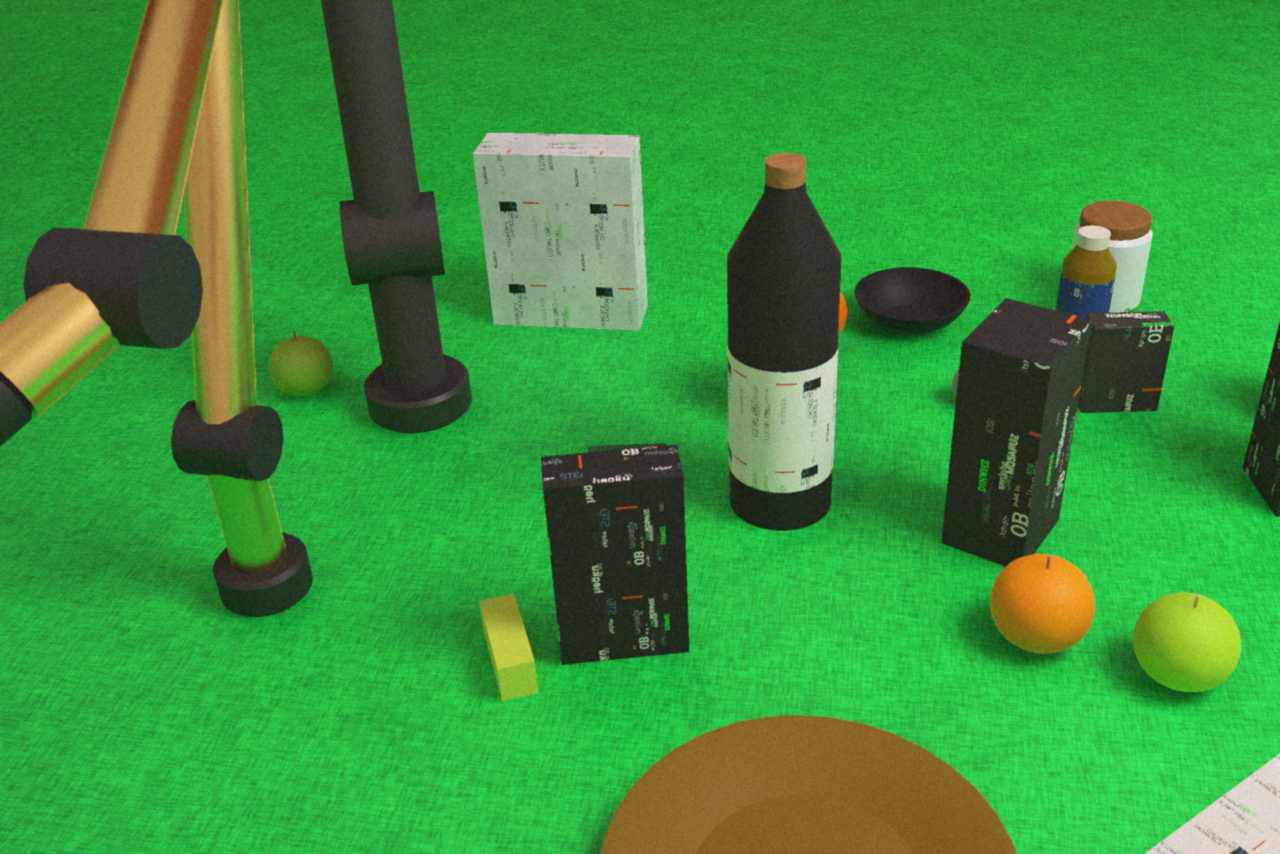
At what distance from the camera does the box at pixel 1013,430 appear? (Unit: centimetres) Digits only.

98.3

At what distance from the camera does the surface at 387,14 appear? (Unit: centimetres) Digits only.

110.1

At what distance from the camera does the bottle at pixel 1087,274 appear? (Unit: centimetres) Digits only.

129.6

